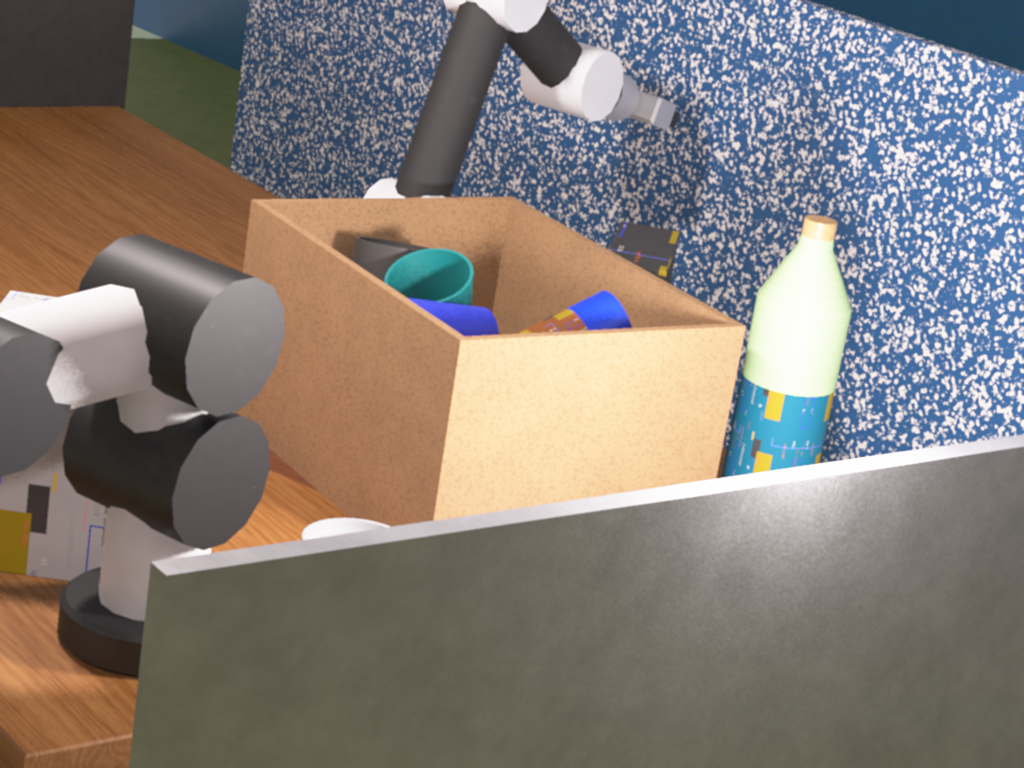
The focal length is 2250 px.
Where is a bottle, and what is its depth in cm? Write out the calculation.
Position in the image: (791, 359)
Edges: (748, 342), (840, 361)
Apparent size = sqrt((840 - 748)^2 + (361 - 342)^2) = 94 px
Real size: about 8.5 cm
Distance from the camera = focal length * real size / apparent size = 2250 * 8.5 / 94 = 203.5 cm
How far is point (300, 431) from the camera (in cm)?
211.1
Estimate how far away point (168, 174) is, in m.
3.050
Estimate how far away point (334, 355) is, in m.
2.046
